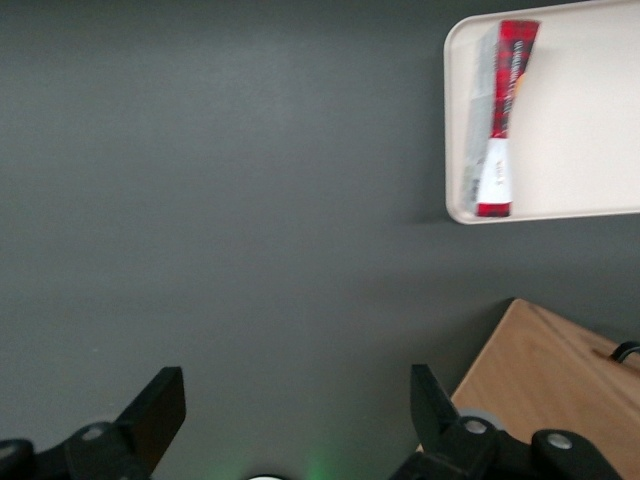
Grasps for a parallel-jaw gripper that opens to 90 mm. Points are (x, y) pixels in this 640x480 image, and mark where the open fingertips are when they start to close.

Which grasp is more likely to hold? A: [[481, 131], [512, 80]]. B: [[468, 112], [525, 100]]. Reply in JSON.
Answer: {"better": "B", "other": "too_narrow"}

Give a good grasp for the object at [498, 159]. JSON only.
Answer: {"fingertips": [[466, 121], [519, 124]]}

